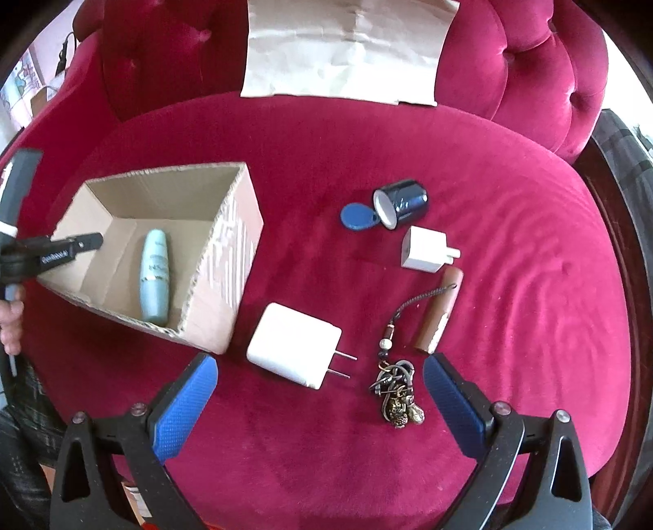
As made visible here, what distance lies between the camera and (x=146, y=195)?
183 mm

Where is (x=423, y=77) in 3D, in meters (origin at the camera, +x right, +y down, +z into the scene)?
(0.161, -0.330, 0.278)

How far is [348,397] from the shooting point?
16.2cm

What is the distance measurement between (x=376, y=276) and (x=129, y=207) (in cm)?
26.0

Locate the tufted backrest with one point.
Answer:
(172, 61)

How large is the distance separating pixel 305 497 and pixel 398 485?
0.228 ft

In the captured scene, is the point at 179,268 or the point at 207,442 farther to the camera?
the point at 179,268

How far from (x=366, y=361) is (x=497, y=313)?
0.128 m

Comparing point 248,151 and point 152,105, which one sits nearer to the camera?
point 248,151

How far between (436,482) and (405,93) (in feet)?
1.571

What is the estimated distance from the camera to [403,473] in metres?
0.139

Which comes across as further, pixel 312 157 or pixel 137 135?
pixel 137 135

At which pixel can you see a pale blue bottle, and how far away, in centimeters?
(154, 277), 16.4 centimeters

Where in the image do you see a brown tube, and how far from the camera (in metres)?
[441,314], 0.169 metres

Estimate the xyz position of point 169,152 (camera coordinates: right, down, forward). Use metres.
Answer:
(-0.208, -0.176, 0.260)

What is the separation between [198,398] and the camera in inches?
3.40

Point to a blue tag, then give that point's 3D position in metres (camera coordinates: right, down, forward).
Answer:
(357, 216), at (0.030, -0.057, 0.209)

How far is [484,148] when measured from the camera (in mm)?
259

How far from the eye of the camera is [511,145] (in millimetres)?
271

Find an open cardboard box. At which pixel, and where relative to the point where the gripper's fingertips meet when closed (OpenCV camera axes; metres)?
(229, 261), offset (-0.061, -0.050, 0.022)

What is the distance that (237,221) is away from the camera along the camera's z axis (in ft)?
0.504

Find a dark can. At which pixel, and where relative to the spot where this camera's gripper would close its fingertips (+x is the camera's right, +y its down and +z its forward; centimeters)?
[402,202], offset (6.1, -9.9, 5.2)

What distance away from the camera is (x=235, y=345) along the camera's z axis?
0.175 m
